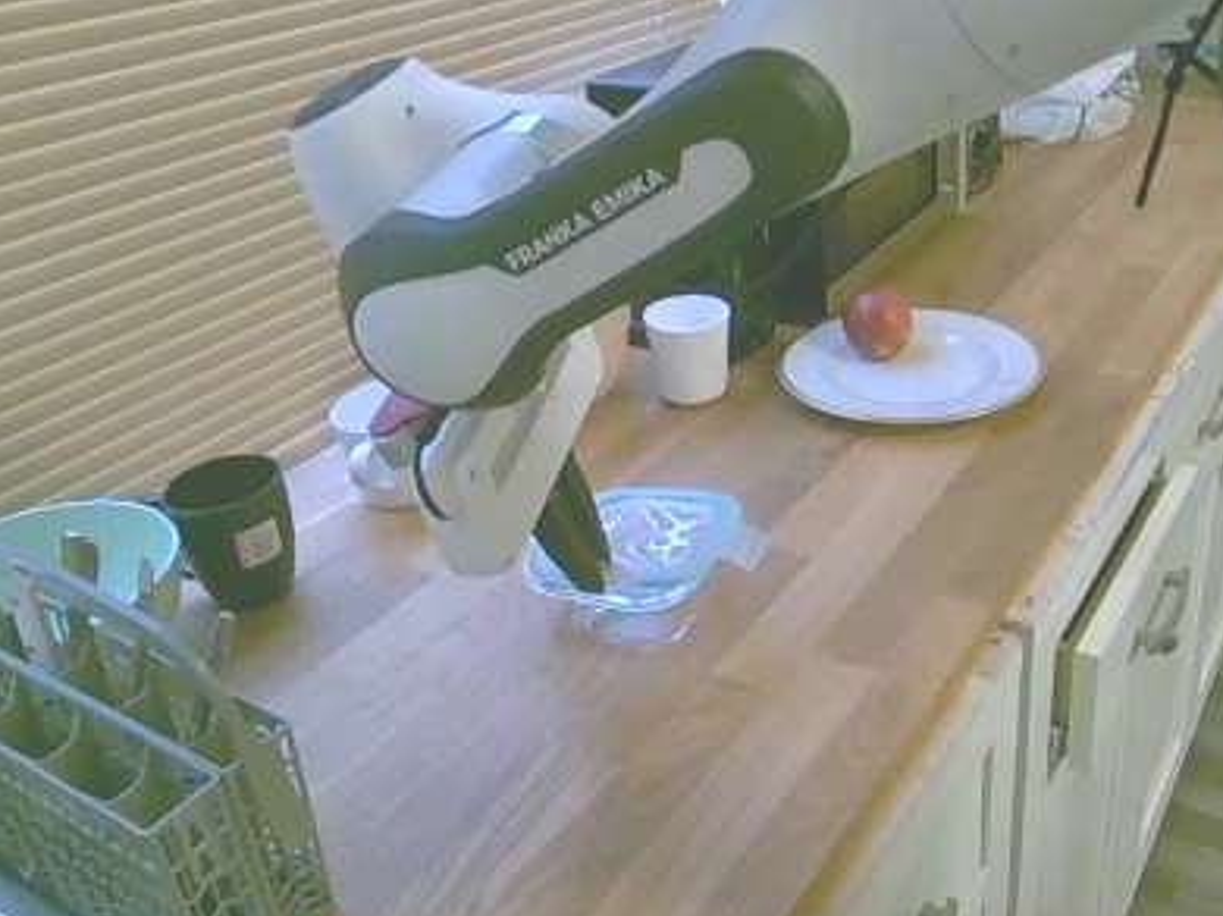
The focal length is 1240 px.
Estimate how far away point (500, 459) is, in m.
0.692
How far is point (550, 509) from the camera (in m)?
0.757
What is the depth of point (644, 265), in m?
0.491
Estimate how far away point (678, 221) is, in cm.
47.6
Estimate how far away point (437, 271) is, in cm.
51.4
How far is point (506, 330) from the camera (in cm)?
52.3
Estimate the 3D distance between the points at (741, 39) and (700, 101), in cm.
2.8
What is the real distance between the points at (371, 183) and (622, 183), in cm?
19.6
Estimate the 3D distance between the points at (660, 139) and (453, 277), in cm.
11.4
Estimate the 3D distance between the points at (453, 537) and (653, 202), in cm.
27.8
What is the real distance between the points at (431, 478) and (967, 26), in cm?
36.6
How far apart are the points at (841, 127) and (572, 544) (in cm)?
40.9
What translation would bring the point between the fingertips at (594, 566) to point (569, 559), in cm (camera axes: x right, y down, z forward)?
-1.4, -0.6, -1.7
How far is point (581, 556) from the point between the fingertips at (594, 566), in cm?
2.5
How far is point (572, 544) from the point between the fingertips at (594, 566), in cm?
3.8
